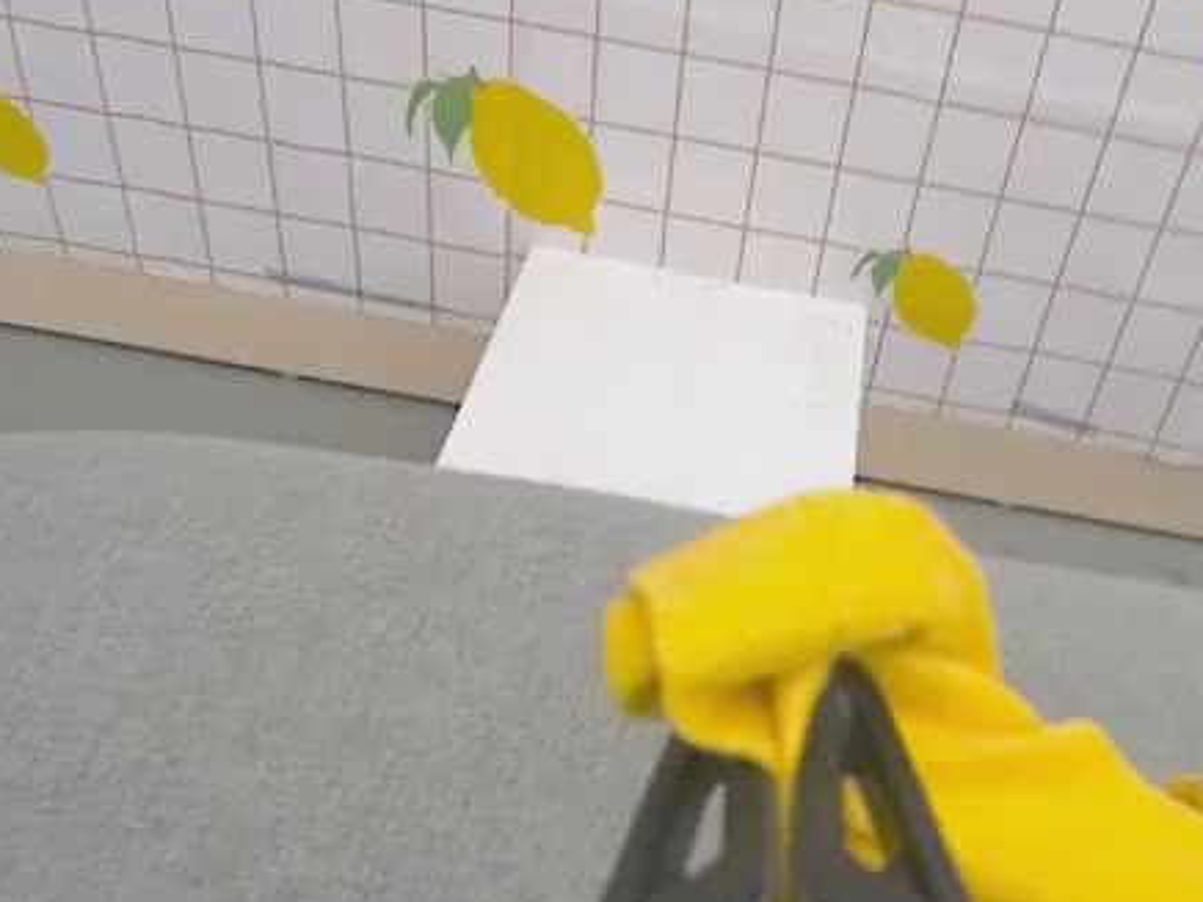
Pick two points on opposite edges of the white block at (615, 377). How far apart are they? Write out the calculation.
Real size ≈ 22.3 cm
Opposite edges: (484, 356), (857, 418)
Apparent size = √((857 − 484)² + (418 − 356)²) = 378 px
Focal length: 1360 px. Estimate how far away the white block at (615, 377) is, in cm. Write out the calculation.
Depth = focal length × real size / apparent size = 1360 × 22.3 / 378 = 80.2 cm
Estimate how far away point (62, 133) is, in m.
0.859
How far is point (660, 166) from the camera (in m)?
0.832
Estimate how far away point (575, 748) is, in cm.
32.2
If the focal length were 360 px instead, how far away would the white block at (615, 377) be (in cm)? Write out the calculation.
Depth = focal length × real size / apparent size = 360 × 22.3 / 378 = 21.2 cm
